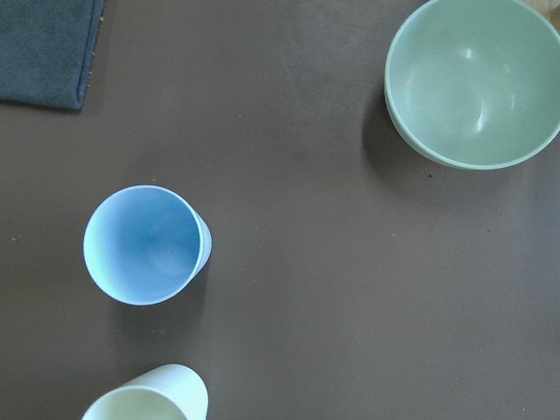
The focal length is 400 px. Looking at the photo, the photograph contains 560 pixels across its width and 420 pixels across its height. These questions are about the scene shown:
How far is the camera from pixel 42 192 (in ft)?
1.142

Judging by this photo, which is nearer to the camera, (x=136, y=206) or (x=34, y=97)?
(x=136, y=206)

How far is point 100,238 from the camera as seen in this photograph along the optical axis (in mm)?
273

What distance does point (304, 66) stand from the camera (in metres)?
0.352

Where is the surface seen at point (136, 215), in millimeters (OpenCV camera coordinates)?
(-109, 5, 305)

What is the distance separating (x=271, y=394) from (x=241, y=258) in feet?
0.368

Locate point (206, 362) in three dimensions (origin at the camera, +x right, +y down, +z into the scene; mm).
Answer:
(-62, 126, 332)

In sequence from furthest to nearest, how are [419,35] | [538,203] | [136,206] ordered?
[538,203] → [419,35] → [136,206]

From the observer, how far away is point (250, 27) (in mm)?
357

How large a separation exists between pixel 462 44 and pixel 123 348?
1.232ft

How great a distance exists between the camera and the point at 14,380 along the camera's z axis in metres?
0.334

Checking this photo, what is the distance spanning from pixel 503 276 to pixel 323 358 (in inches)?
6.40

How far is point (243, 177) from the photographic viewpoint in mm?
345

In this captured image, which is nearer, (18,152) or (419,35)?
(419,35)

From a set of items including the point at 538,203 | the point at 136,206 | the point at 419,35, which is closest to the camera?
the point at 136,206

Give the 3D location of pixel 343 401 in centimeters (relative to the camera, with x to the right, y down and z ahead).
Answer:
(5.0, 15.5, 32.6)

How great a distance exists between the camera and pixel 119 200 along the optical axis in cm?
26.9

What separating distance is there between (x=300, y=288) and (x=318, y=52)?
203 mm

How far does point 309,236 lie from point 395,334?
0.106 m

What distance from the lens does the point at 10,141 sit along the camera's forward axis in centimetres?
35.3

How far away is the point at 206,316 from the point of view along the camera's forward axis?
0.335 meters

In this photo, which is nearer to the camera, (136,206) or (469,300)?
(136,206)
